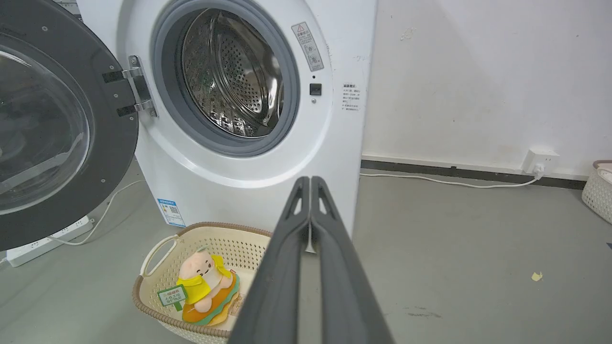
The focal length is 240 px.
- the surface at (377, 92) distance to camera: 0.898 m
- the surface at (498, 137) depth: 0.867 m
- viewer distance to the surface at (112, 225): 0.830 m
- camera range to the surface at (299, 115): 0.477 m
- the surface at (498, 137) distance from the surface at (112, 225): 1.464 m
- Euclidean the surface at (299, 115)–the surface at (394, 50): 0.555 m
- greater camera distance (the surface at (209, 70), the surface at (394, 50)): the surface at (394, 50)
- depth at the surface at (162, 233): 0.785 m
